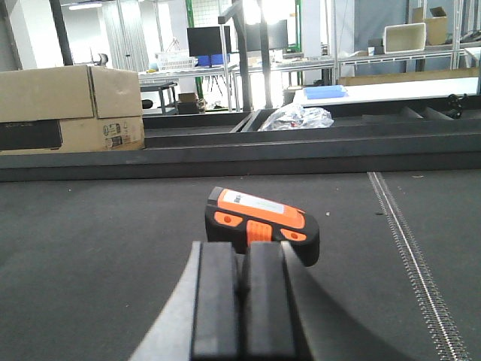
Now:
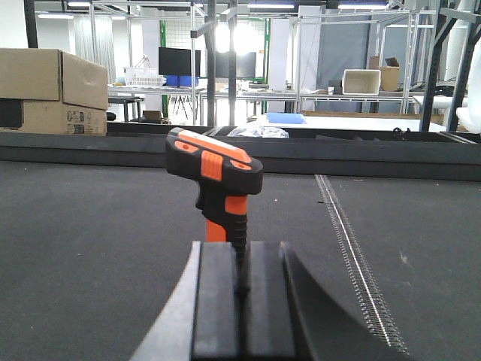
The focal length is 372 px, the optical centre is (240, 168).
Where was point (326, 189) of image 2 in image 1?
[383, 194]
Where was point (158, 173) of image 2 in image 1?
[200, 184]
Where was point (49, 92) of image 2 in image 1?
[83, 109]
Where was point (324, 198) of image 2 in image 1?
[382, 207]
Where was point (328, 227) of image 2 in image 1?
[392, 251]
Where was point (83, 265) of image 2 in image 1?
[132, 321]
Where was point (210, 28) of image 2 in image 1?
[237, 10]
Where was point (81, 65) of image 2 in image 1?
[111, 75]
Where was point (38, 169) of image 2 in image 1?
[82, 189]
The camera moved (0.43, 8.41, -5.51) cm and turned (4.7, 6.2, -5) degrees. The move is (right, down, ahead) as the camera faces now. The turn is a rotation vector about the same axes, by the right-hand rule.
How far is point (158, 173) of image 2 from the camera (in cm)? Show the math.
Same point in image 1: (200, 184)
Lens distortion: small
Without the rotation = (200, 184) rotated by (-4.7, -6.2, 5) degrees = (156, 210)
Disparity in y = 210 - 173 = 37 px
Pixels from centre = 210 - 168 = 42 px
Depth = (focal length · move down - pixels from centre · move ahead) / disparity = (372 · 8.41 - 42 · (-5.51)) / 37 = (3128.52 - (-231.42)) / 37 = 3359.94 / 37 = 90.8 cm
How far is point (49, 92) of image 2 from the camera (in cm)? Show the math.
Same point in image 1: (83, 109)
Lens distortion: small
Without the rotation = (83, 109) rotated by (-4.7, -6.2, 5) degrees = (40, 122)
Disparity in y = 122 - 92 = 30 px
Pixels from centre = 122 - 168 = -46 px
Depth = (focal length · move down - pixels from centre · move ahead) / disparity = (372 · 8.41 - (-46) · (-5.51)) / 30 = (3128.52 - 253.46) / 30 = 2875.06 / 30 = 95.8 cm
